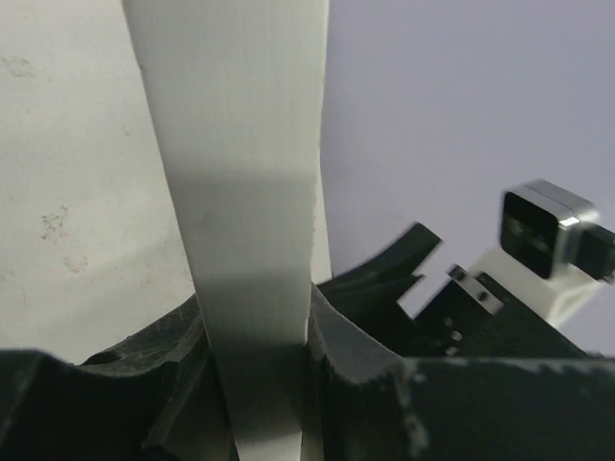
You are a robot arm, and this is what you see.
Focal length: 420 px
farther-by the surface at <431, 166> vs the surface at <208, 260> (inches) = 27
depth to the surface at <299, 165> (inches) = 3
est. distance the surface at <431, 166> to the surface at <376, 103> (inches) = 6
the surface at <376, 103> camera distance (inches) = 31
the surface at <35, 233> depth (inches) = 15
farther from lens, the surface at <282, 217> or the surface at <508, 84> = surface at <508, 84>
